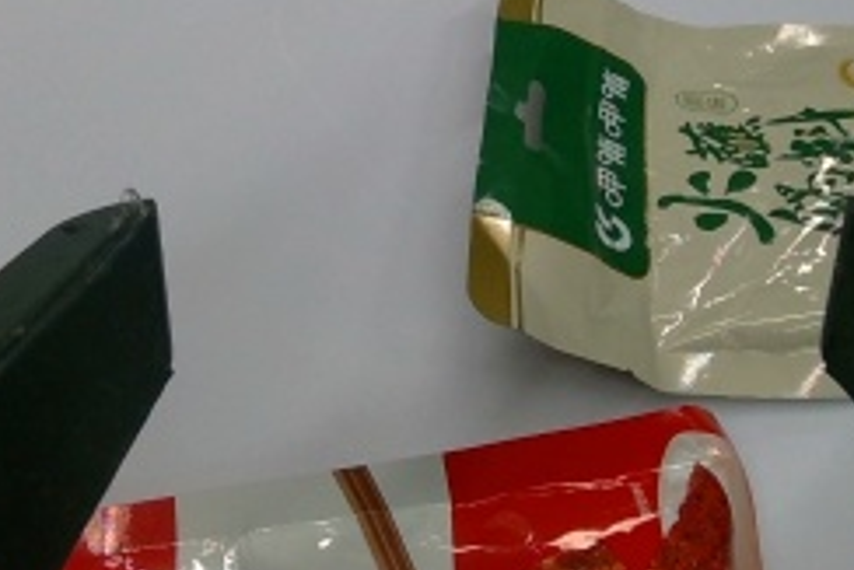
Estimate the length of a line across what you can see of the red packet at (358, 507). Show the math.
Actual size ≈ 12.6 cm
Edges: (124, 507), (750, 507)
Size in pixels = 750 - 124 = 626 px
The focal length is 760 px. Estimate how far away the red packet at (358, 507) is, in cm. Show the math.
Distance = focal length * actual size / size in pixels = 760 * 12.6 / 626 = 15.3 cm
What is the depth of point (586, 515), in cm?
14.1
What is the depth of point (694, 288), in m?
0.184
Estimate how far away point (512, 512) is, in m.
0.145
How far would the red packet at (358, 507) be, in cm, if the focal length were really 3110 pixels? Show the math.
Distance = focal length * actual size / size in pixels = 3110 * 12.6 / 626 = 62.6 cm
